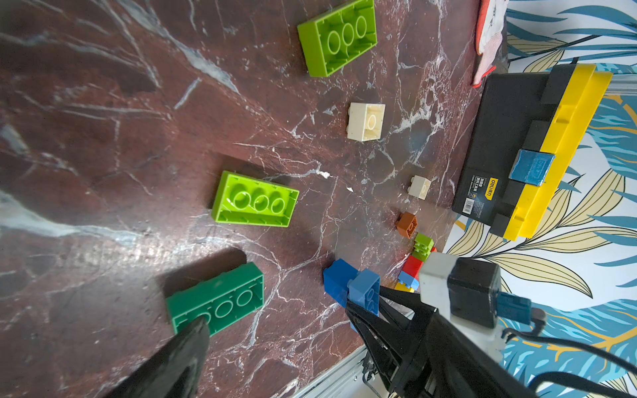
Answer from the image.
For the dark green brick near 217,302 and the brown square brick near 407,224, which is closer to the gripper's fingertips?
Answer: the dark green brick
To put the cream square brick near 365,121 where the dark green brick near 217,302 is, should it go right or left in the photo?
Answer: left
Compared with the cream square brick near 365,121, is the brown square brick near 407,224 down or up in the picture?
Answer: down
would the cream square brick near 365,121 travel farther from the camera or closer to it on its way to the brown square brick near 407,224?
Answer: farther
